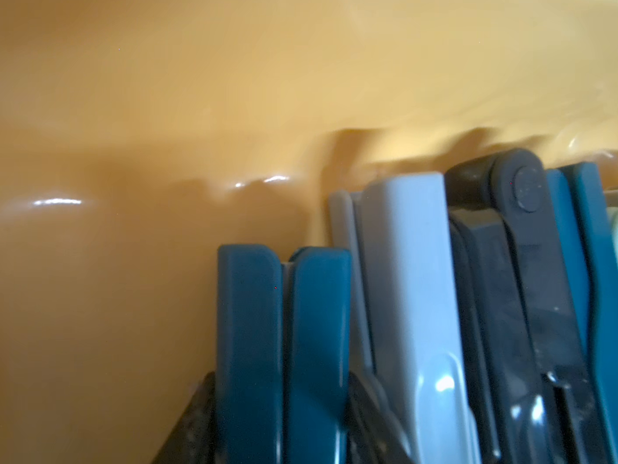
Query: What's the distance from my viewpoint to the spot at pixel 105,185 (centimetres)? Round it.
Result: 8 centimetres
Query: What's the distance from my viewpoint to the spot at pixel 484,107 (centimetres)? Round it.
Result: 11 centimetres
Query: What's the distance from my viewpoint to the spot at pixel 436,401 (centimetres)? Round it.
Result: 8 centimetres
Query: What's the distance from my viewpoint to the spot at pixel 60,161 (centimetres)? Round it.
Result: 7 centimetres
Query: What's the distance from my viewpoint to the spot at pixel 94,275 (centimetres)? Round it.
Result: 8 centimetres
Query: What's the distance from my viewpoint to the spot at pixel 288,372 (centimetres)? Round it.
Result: 7 centimetres
